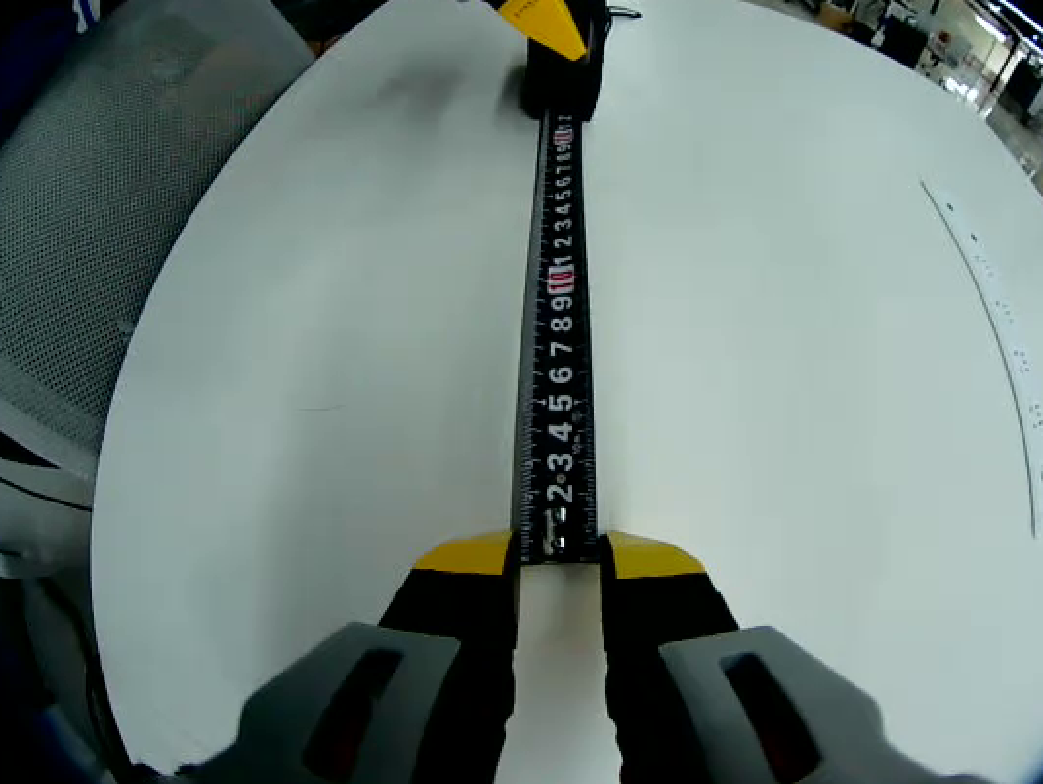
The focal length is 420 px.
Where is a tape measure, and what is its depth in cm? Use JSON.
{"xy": [557, 503], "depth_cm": 11.7}
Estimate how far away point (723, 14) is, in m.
0.377
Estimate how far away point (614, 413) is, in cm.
14.7
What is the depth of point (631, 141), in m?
0.220
